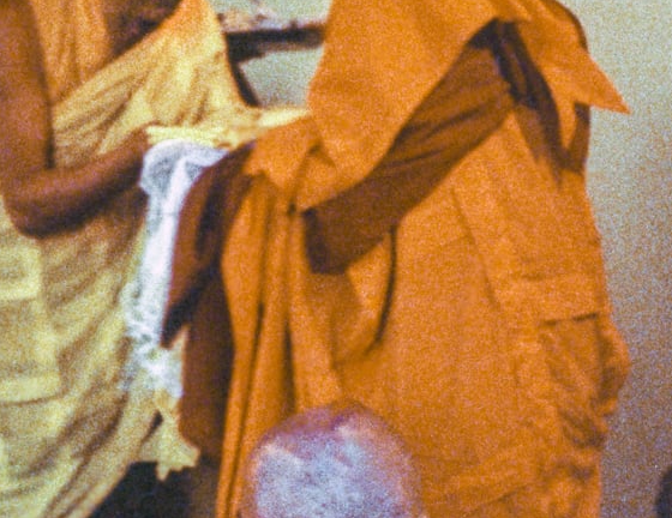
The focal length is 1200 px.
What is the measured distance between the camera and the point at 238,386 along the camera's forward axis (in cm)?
195

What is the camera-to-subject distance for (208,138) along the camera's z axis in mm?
2207

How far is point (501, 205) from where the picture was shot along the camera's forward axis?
186cm

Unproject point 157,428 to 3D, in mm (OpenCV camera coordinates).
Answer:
(-367, 349, 2481)

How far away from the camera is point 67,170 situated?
2281mm

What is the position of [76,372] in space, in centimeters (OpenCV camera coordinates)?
(-52, 23, 241)

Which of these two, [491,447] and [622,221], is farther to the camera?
[622,221]

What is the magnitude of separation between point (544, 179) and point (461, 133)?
0.59 feet

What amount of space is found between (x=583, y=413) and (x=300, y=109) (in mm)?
863

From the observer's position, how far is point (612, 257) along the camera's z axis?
360 centimetres

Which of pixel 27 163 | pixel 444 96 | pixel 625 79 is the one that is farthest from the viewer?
pixel 625 79

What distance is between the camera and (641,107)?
138 inches

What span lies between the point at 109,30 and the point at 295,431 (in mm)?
1345

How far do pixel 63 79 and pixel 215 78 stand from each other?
1.08 ft

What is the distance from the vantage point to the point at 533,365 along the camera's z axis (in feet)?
6.03

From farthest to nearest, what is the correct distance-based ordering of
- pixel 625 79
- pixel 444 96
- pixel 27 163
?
pixel 625 79 > pixel 27 163 > pixel 444 96

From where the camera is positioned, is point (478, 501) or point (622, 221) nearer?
point (478, 501)

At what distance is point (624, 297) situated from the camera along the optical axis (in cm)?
359

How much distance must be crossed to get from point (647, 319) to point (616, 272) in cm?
17

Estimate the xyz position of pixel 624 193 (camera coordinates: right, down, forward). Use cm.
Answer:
(87, -20, 356)

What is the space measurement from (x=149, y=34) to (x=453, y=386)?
1.08 metres

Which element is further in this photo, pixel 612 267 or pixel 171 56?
pixel 612 267

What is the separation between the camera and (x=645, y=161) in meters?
3.54
